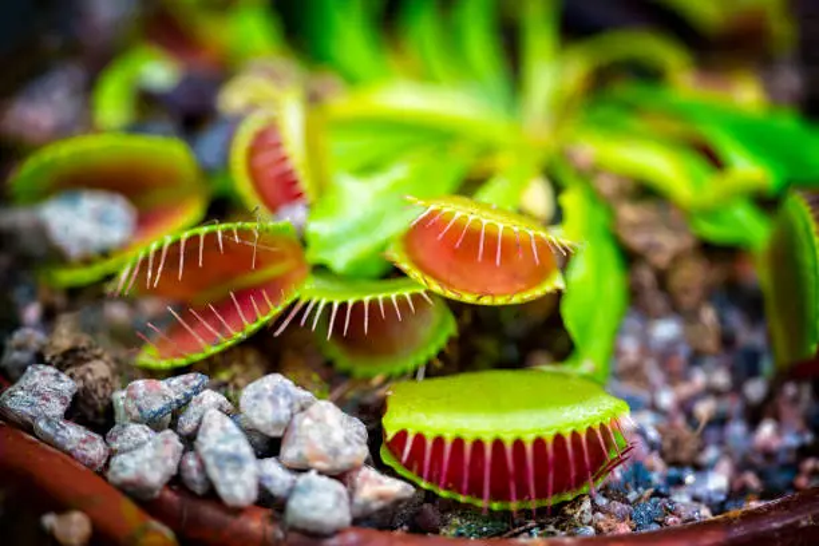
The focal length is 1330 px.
[request] In the actual world, the green leaf @ [592, 281] is how far from the small pebble @ [87, 222]?
A. 1 inch
B. 2 inches
[reply] B
